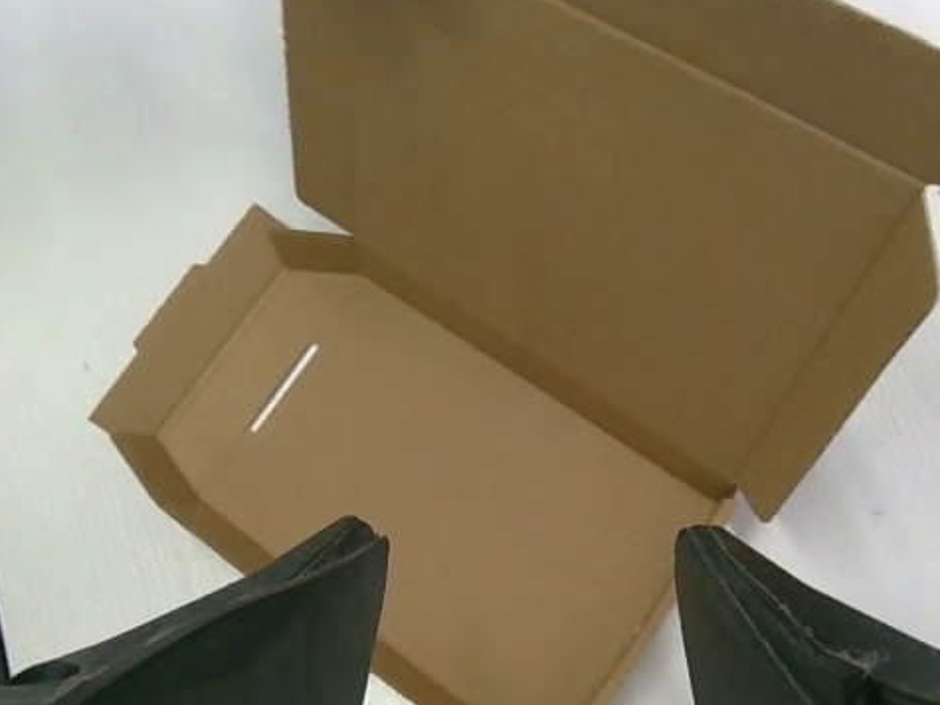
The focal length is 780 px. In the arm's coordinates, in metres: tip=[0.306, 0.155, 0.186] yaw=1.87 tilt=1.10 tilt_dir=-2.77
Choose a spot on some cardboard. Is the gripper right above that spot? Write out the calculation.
Cardboard: at (634, 262)
Going straight down, the gripper lands at: (590, 591)
Offset right in the picture ≈ 0.021 m
Offset up in the picture ≈ 0.106 m
Picture right, in the arm's axes = (cos(yaw), sin(yaw)) = (cos(1.87), sin(1.87)) = (-0.295, 0.956)
Picture up, in the arm's axes = (-sin(yaw), cos(yaw)) = (-0.956, -0.295)
Move = offset right × picture right + offset up × picture up = 0.021 × (-0.295, 0.956) + 0.106 × (-0.956, -0.295) = (-0.108, -0.011) m
New position = tip + move = (0.306, 0.155) + (-0.108, -0.011) = (0.198, 0.144) m
Length of the move = √((-0.108)² + (-0.011)²) = 0.109 m
Lined up (within 0.02 m)? 0.109 ≥ 0.02, so no
